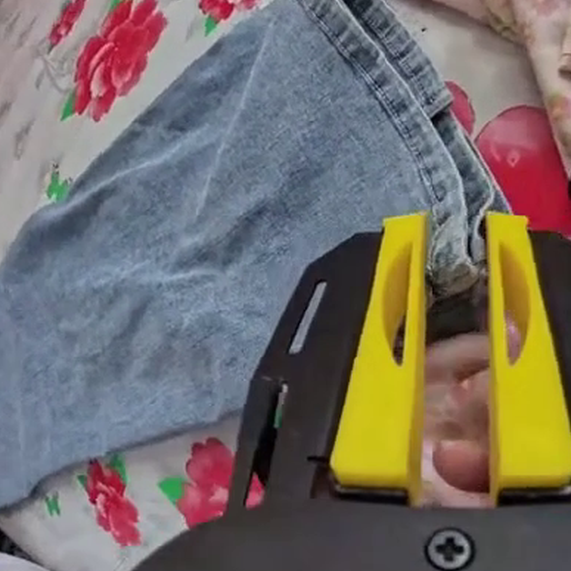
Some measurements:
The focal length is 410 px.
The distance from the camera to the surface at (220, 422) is 40.1 cm.
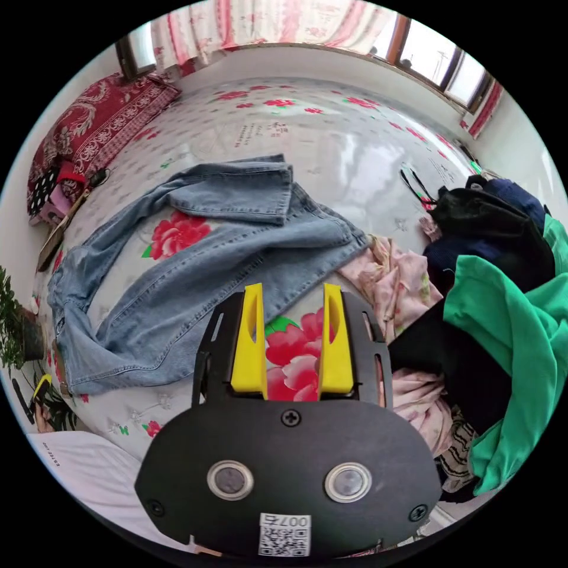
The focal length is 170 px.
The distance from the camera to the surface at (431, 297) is 31.2 cm.
